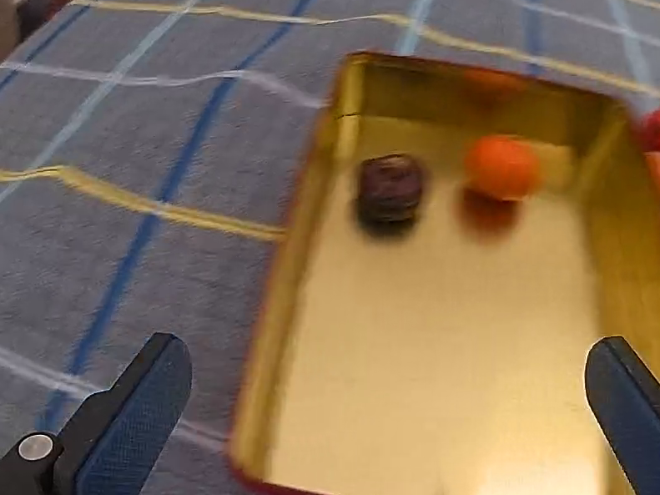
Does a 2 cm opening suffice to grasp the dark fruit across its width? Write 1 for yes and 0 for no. 0
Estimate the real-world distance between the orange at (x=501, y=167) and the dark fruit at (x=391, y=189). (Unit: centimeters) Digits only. 5.8
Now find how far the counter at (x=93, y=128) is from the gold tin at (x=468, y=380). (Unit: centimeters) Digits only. 27.1
